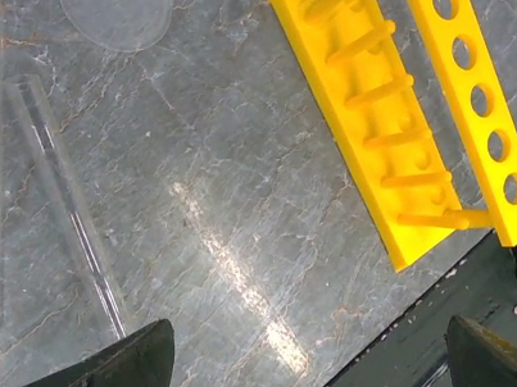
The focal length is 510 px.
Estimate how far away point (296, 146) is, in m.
0.360
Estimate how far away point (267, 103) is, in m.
0.347
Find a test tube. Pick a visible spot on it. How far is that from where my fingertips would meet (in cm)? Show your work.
Where the fingertips would meet: at (309, 330), depth ≈ 14.9 cm
Test tube: at (27, 95), depth ≈ 27.8 cm
Ahead = object depth - fingertip depth = 27.8 - 14.9 = 12.9 cm
Right of the fingertips ≈ -15.9 cm
Down from the fingertips ≈ -11.5 cm
Straight-line distance = sqrt(ahead^2 + right^2 + down^2) = sqrt(12.9^2 + (-15.9)^2 + (-11.5)^2) = 23.5 cm
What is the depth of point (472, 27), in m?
0.313
